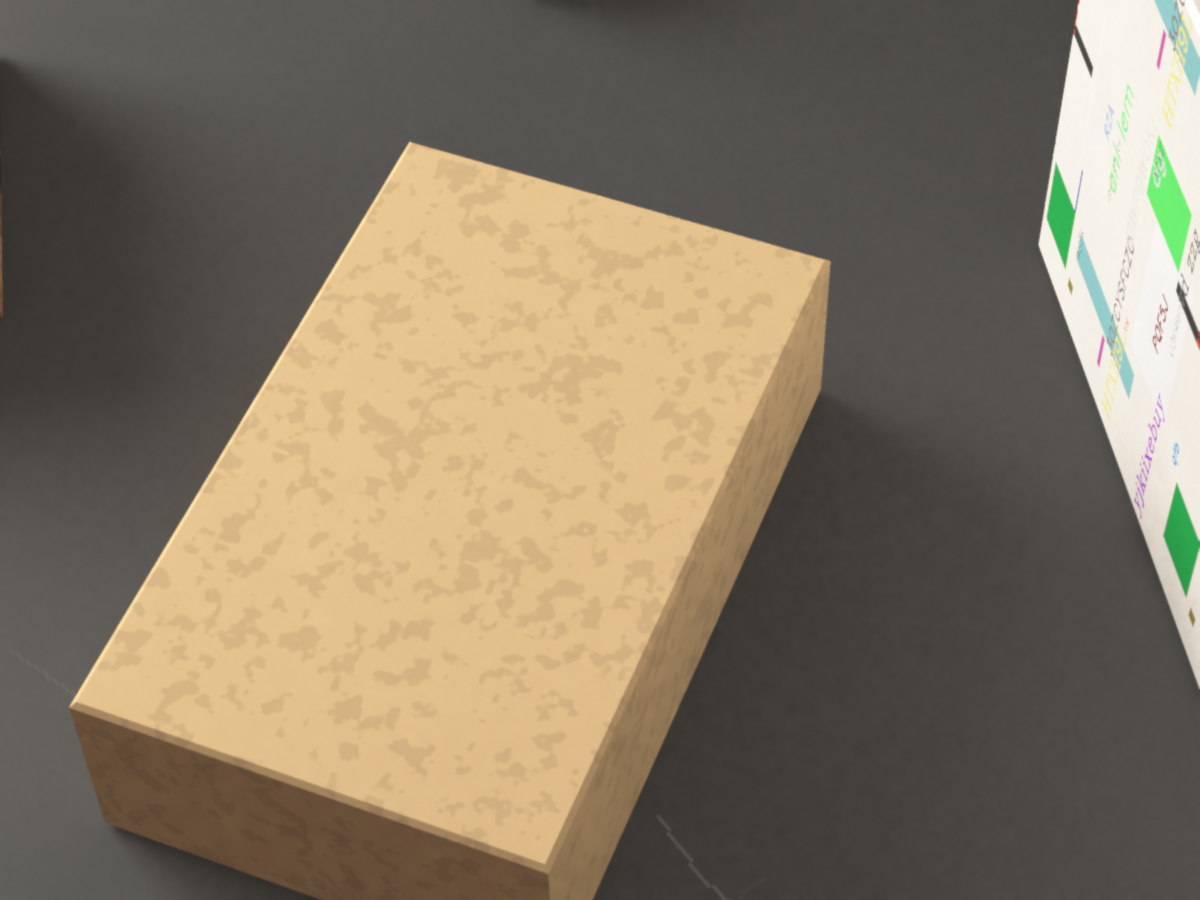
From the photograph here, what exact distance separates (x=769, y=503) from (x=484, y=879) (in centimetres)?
9.4

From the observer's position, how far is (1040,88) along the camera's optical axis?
19.54 inches

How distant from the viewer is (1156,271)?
0.409 metres

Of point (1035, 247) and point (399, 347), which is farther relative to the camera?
point (1035, 247)

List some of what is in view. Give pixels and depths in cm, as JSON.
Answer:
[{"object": "box", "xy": [461, 546], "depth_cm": 39.6}]

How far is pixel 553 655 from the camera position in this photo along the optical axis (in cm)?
38.5

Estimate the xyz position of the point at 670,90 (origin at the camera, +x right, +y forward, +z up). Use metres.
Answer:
(0.013, 0.497, 0.064)

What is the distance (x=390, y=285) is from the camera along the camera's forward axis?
42.6 cm

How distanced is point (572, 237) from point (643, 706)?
0.081 m

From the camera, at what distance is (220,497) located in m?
0.402

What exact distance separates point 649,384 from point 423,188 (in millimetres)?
53

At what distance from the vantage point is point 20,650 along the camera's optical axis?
42.6cm

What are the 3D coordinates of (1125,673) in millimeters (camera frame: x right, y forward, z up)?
(80, 421, -34)

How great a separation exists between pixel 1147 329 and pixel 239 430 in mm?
137

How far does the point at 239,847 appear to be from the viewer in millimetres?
395

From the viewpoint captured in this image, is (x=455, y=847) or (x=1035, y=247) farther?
(x=1035, y=247)

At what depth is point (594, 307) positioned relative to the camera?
1.388ft

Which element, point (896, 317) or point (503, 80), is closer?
point (896, 317)
